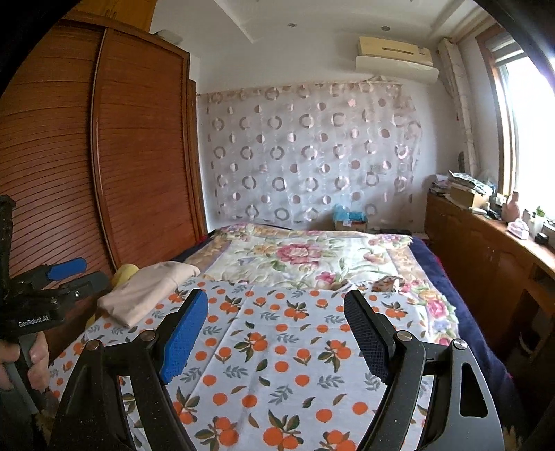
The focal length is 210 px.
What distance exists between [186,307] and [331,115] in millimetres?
1985

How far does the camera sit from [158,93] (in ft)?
2.59

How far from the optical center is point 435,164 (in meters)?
1.55

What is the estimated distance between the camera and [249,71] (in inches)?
63.72

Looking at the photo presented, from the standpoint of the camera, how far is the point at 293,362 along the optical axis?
0.898ft

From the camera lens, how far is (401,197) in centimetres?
173.8

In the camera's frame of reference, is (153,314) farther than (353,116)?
No

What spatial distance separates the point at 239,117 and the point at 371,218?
156.3 centimetres

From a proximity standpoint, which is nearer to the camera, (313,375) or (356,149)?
(313,375)

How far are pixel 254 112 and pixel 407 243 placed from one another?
167.7 centimetres

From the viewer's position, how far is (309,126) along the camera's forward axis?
173.0 centimetres

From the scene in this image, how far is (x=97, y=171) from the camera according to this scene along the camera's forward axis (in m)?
0.56

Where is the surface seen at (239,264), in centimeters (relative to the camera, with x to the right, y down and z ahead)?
(-17.7, 13.3, 105.3)

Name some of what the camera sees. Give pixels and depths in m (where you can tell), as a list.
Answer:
- orange-print cloth (278, 347): 0.303 m
- beige garment (146, 295)

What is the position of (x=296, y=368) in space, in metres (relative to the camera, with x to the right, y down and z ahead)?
(0.030, 0.184, 0.263)

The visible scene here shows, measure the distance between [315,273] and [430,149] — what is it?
5.552ft

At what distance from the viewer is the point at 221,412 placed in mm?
195

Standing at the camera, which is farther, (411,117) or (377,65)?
(411,117)
